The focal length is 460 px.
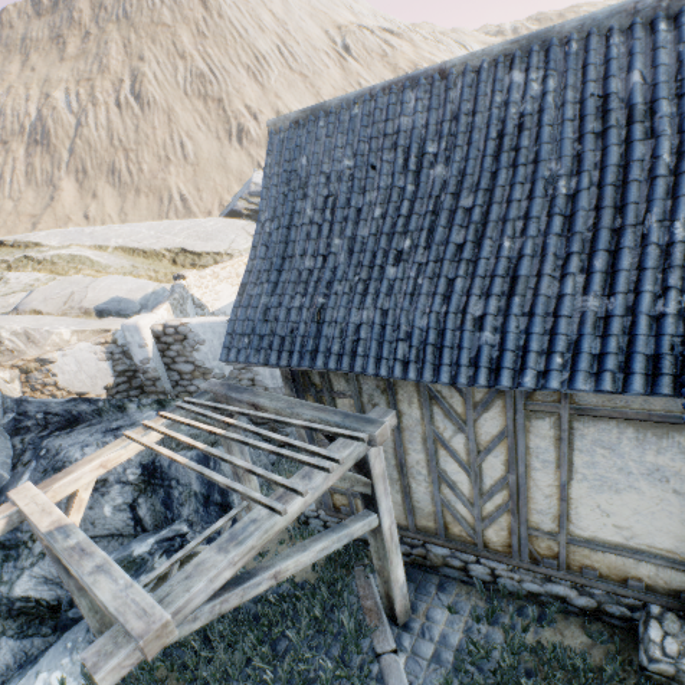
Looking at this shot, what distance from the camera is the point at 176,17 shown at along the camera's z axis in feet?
219

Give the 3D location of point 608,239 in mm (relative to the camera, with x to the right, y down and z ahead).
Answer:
(2522, -960, 4782)

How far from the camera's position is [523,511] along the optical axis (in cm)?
572

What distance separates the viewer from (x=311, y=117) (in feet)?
23.3

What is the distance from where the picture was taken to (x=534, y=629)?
568 centimetres

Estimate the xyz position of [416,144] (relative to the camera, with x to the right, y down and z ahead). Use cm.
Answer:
(90, -245, 610)

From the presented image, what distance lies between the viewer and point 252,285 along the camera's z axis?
6701mm

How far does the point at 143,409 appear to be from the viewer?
967 centimetres

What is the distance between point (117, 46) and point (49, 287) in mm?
67653

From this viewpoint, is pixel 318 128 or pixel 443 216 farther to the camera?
pixel 318 128

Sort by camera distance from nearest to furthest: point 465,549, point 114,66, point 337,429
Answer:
point 337,429, point 465,549, point 114,66

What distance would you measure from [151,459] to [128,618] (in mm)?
5869

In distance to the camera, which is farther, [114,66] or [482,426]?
[114,66]

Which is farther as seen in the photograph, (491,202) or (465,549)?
(465,549)

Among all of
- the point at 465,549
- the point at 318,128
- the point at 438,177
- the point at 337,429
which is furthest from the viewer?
the point at 318,128

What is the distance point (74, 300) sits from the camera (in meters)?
14.2

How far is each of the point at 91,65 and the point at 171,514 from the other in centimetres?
7652

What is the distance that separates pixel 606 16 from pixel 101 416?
10197mm

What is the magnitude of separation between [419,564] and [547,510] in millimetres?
2190

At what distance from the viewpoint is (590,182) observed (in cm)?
499

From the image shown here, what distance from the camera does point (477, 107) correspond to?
5.78 metres

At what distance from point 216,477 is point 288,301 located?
269 centimetres

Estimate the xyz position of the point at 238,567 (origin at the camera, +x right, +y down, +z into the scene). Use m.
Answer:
(-0.87, 1.88, 3.63)
